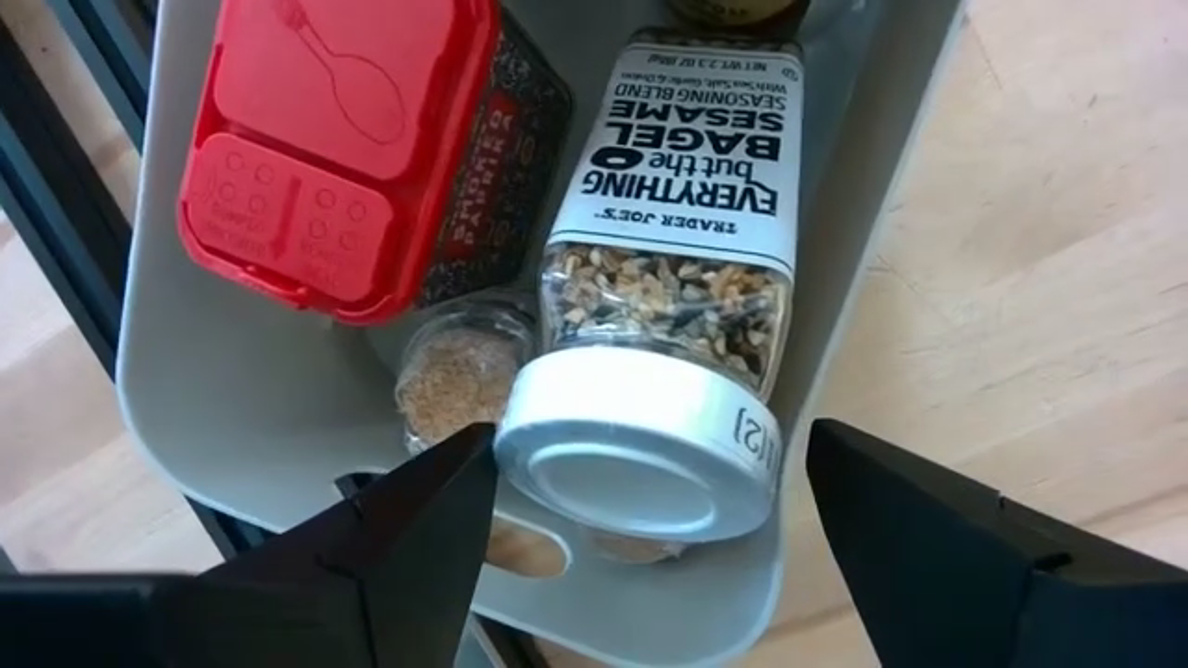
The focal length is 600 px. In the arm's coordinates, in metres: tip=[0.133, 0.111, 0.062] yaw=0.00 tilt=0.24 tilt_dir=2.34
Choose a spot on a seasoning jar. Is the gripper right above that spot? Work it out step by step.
Seasoning jar: at (641, 444)
Going straight down, the gripper lands at: (654, 444)
Error right in the image ~ 0.000 m
Error up in the image ~ 0.009 m
Image right, in the arm's axes = (cos(yaw), sin(yaw)) = (cos(0.00), sin(0.00)) = (1.000, 0.000)
Image up, in the arm's axes = (-sin(yaw), cos(yaw)) = (0.000, 1.000)
Move = error right * image right + error up * image up = 0.000 * (1.000, 0.000) + 0.009 * (0.000, 1.000) = (0.000, 0.009) m
New position = tip + move = (0.133, 0.111) + (0.000, 0.009) = (0.133, 0.120) m
Length of the move = sqrt(0.000**2 + 0.009**2) = 0.009 m
Lined up (within 0.02 m)? 0.009 < 0.02, so yes
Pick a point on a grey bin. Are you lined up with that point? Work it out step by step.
Grey bin: at (253, 383)
Going straight down, the gripper lands at: (654, 444)
Error right in the image ~ -0.100 m
Error up in the image ~ 0.003 m
Image right, in the arm's axes = (cos(yaw), sin(yaw)) = (cos(0.00), sin(0.00)) = (1.000, 0.000)
Image up, in the arm's axes = (-sin(yaw), cos(yaw)) = (0.000, 1.000)
Move = error right * image right + error up * image up = -0.100 * (1.000, 0.000) + 0.003 * (0.000, 1.000) = (-0.100, 0.003) m
New position = tip + move = (0.133, 0.111) + (-0.100, 0.003) = (0.033, 0.114) m
Length of the move = sqrt((-0.100)**2 + 0.003**2) = 0.100 m
Lined up (within 0.02 m)? 0.100 >= 0.02, so no
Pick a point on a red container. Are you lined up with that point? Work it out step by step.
Red container: at (385, 110)
Going straight down, the gripper lands at: (654, 444)
Error right in the image ~ -0.046 m
Error up in the image ~ 0.059 m
Image right, in the arm's axes = (cos(yaw), sin(yaw)) = (cos(0.00), sin(0.00)) = (1.000, 0.000)
Image up, in the arm's axes = (-sin(yaw), cos(yaw)) = (0.000, 1.000)
Move = error right * image right + error up * image up = -0.046 * (1.000, 0.000) + 0.059 * (0.000, 1.000) = (-0.046, 0.059) m
New position = tip + move = (0.133, 0.111) + (-0.046, 0.059) = (0.087, 0.170) m
Length of the move = sqrt((-0.046)**2 + 0.059**2) = 0.075 m
Lined up (within 0.02 m)? 0.075 >= 0.02, so no
